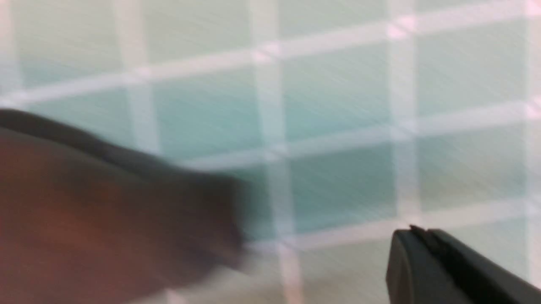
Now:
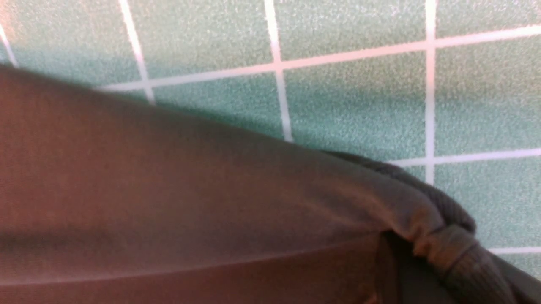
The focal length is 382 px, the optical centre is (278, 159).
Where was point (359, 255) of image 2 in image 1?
out of view
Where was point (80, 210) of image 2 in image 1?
out of view
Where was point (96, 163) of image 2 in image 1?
out of view
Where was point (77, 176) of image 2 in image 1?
out of view
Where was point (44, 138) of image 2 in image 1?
out of view
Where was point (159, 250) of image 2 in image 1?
out of view
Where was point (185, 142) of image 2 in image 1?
out of view
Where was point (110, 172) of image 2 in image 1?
out of view
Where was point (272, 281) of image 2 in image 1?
out of view
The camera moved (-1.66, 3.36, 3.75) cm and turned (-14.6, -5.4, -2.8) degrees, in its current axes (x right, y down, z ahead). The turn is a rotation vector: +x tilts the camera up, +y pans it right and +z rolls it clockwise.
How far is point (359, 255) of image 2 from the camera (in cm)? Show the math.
Same point in image 1: out of view, so can't triangulate
Depth ≈ 11.8 cm
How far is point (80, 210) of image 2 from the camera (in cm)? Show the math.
Same point in image 1: out of view, so can't triangulate
Depth ≈ 12.8 cm
